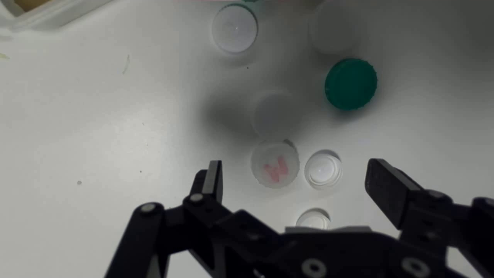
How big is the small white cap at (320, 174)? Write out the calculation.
Actual size ≈ 3.2 cm
Edges: (314, 188), (331, 155)
Size in pixels = √((331 − 314)² + (188 − 155)²) = 37 px
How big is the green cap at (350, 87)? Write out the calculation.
Actual size ≈ 3.9 cm
Edges: (348, 110), (353, 58)
Size in pixels = √((353 − 348)² + (110 − 58)²) = 52 px
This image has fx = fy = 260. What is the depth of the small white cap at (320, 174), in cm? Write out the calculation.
Distance from the camera = focal length × actual size / size in pixels = 260 × 3.2 / 37 = 22.5 cm
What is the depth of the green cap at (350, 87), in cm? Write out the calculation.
Distance from the camera = focal length × actual size / size in pixels = 260 × 3.9 / 52 = 19.5 cm
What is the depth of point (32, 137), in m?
0.187
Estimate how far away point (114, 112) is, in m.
0.191
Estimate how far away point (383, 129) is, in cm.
22.9
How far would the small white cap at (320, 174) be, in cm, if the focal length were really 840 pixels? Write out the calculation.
Distance from the camera = focal length × actual size / size in pixels = 840 × 3.2 / 37 = 72.6 cm
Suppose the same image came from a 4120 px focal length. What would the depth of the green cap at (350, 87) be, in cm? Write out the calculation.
Distance from the camera = focal length × actual size / size in pixels = 4120 × 3.9 / 52 = 309.0 cm
